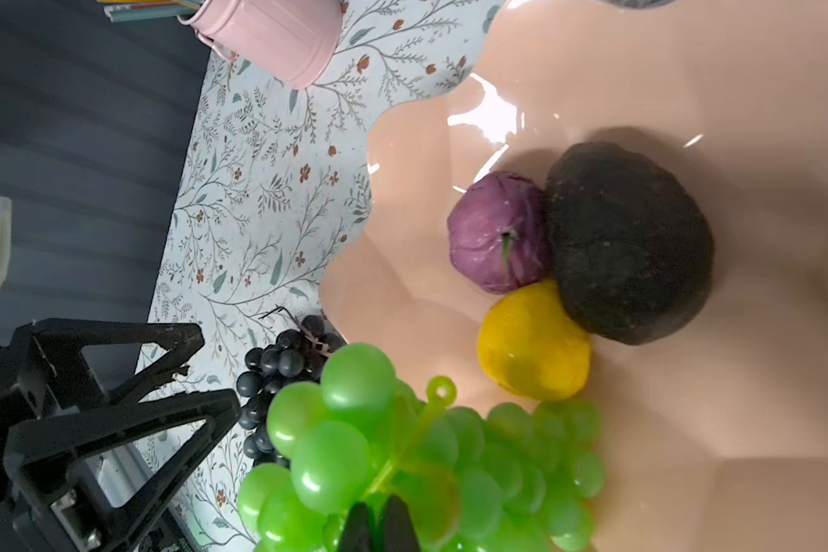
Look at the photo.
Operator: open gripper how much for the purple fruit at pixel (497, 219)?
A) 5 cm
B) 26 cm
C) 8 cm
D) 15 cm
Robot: A
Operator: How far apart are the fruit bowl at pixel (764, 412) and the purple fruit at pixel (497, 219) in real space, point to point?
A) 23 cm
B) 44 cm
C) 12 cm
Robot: C
